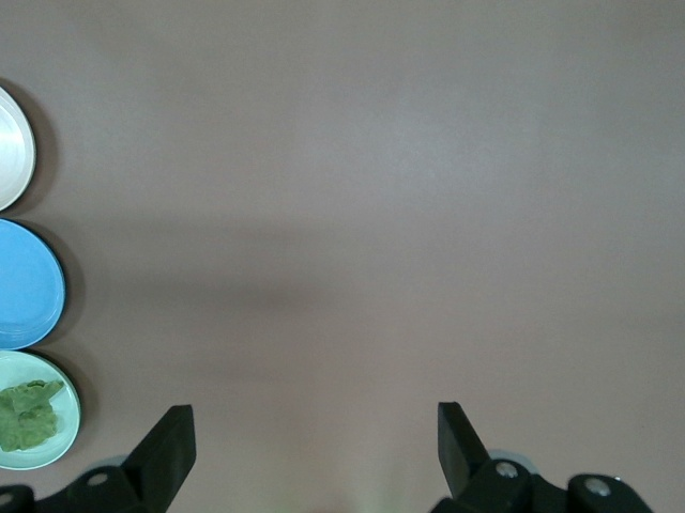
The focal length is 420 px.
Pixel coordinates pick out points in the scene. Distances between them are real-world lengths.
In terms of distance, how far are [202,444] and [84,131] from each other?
0.508 m

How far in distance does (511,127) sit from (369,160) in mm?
200

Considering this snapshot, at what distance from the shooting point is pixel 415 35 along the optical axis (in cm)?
54.6

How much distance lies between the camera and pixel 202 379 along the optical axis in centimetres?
64.5

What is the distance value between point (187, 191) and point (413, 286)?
13.98 inches

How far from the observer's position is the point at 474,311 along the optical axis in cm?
62.4

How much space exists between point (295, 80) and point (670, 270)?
61.1 centimetres

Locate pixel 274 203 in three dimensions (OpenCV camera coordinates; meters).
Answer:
(-0.101, -0.078, 0.592)

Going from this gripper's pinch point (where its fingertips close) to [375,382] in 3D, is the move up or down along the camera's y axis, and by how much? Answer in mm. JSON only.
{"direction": "down", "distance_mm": 134}

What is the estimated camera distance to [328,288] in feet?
2.020

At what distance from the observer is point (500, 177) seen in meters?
0.584

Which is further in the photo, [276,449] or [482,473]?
[276,449]

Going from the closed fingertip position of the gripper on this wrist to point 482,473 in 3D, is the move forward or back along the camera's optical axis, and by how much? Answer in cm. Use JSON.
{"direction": "back", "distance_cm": 5.9}

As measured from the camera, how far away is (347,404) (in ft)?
2.143

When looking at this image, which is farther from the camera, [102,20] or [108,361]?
[108,361]

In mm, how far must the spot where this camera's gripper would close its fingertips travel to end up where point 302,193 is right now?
454

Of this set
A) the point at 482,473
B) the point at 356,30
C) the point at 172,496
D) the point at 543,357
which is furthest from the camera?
the point at 543,357

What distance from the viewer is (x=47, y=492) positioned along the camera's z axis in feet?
2.243

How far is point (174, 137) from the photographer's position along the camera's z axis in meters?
0.575

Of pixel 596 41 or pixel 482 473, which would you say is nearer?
pixel 482 473

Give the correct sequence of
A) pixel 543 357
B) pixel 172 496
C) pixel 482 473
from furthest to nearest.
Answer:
pixel 543 357 → pixel 172 496 → pixel 482 473

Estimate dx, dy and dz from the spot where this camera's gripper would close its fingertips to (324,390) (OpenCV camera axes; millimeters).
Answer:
(-21, 148, 485)

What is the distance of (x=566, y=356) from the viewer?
25.12 inches

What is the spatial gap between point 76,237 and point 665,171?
0.853m

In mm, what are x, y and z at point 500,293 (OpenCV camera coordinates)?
(232, 53, 619)

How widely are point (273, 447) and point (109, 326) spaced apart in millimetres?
320

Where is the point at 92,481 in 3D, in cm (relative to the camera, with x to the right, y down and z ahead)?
(-6.3, 5.5, 10.2)
